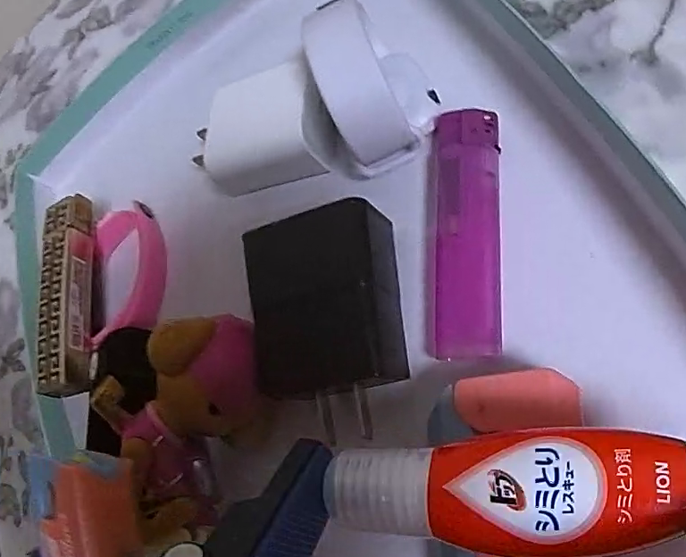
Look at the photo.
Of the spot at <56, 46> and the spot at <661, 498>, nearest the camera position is the spot at <661, 498>.
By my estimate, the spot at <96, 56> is 31 centimetres from the camera.
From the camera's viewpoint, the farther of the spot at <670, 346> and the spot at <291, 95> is the spot at <291, 95>.
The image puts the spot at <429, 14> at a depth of 20 centimetres.
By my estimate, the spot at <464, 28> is 19 centimetres from the camera.
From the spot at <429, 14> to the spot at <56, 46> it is 31 centimetres.
